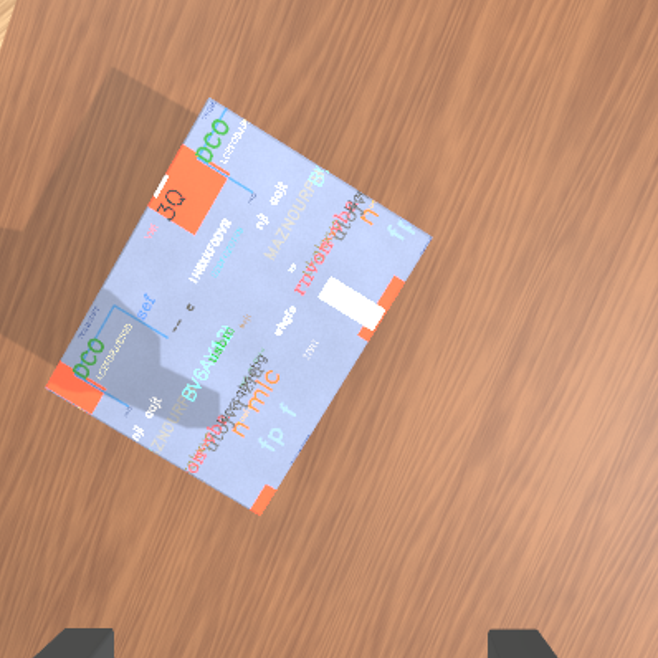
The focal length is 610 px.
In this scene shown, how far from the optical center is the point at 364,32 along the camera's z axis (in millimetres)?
233

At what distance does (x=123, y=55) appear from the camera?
238 millimetres

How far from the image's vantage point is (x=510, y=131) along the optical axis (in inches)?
9.12

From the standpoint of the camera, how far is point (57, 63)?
0.239 metres

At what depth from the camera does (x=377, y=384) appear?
240mm

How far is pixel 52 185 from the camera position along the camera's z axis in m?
0.242

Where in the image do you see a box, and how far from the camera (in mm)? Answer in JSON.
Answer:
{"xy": [237, 308], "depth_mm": 188}

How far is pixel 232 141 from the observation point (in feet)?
0.607
